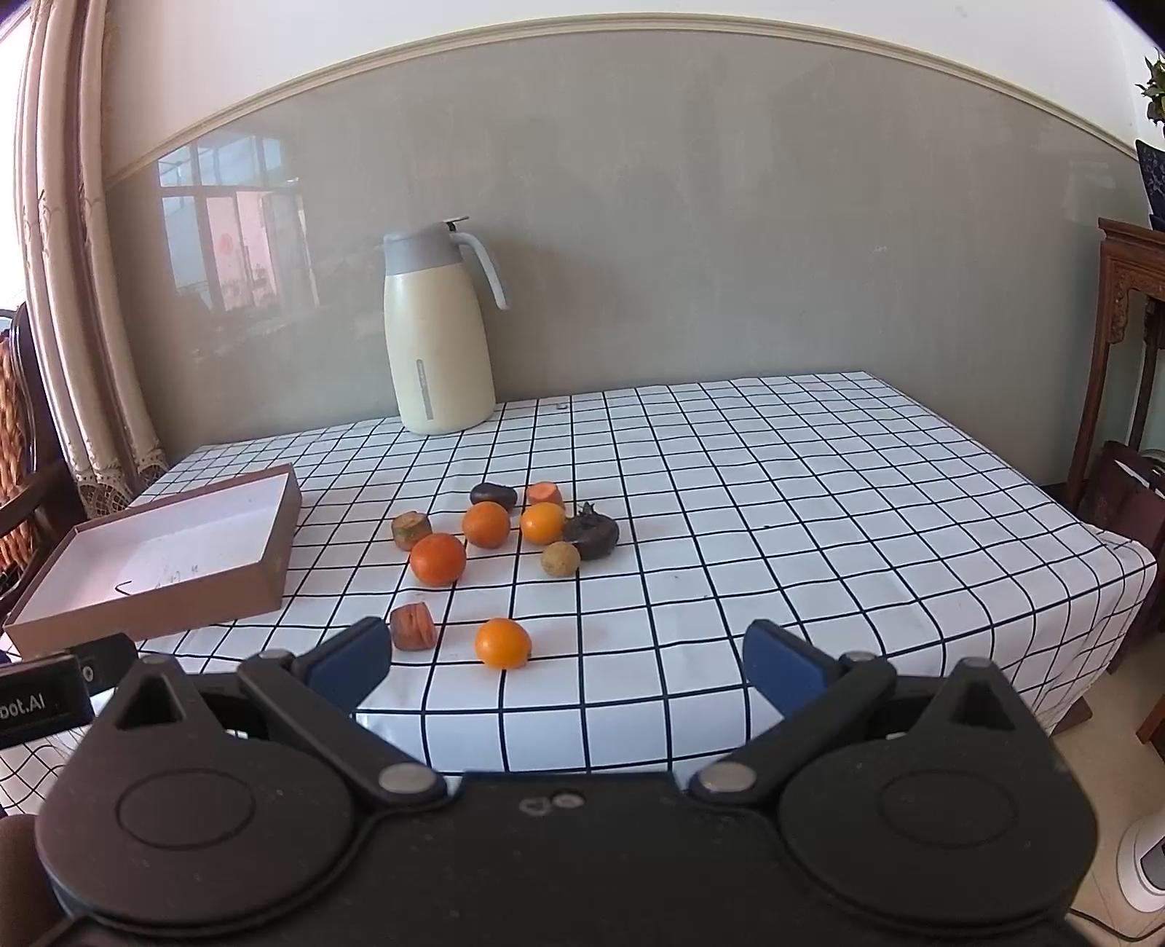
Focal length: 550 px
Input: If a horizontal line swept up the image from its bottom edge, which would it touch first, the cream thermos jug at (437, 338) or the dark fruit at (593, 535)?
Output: The dark fruit.
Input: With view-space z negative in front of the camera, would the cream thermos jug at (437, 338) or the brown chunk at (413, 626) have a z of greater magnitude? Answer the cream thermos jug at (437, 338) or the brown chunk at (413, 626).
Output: The cream thermos jug.
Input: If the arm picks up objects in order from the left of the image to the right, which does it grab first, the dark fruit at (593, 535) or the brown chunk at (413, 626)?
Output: The brown chunk.
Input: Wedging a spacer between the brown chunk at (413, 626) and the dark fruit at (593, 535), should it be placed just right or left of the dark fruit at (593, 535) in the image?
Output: Left.
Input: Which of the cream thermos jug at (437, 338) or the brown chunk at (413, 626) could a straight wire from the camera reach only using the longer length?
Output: The cream thermos jug.
